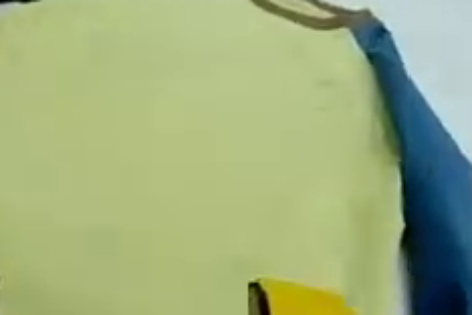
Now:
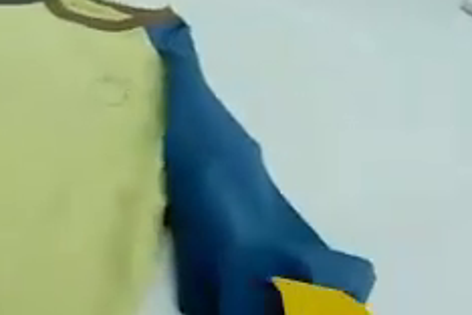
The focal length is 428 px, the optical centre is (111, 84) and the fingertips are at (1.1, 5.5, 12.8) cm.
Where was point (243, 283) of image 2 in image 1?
out of view
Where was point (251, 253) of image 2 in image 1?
out of view
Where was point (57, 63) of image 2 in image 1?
[263, 57]
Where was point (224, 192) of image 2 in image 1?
[457, 213]
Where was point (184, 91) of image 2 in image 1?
[402, 101]
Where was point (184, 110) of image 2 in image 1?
[410, 122]
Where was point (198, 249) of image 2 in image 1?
[436, 269]
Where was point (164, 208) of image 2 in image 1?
[403, 228]
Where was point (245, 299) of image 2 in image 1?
out of view
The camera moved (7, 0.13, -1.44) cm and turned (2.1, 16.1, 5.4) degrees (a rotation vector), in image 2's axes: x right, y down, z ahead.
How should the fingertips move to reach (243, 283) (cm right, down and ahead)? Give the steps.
In image 1: out of view, so can't triangulate
Estimated depth ≈ 16.0 cm
Right of the camera ≈ 5.5 cm
Down from the camera ≈ 8.4 cm
Offset = (right, down, depth) − fingertips = (5.5, 8.4, 16.0) − (1.1, 5.5, 12.8) = (4.4, 2.9, 3.2) cm
Between the fingers? no
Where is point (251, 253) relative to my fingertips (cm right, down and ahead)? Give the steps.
In image 1: out of view, so can't triangulate
Estimated depth ≈ 17.3 cm
Right of the camera ≈ 6.2 cm
Down from the camera ≈ 7.5 cm
Offset = (right, down, depth) − fingertips = (6.2, 7.5, 17.3) − (1.1, 5.5, 12.8) = (5.1, 2.0, 4.5) cm
Between the fingers? no
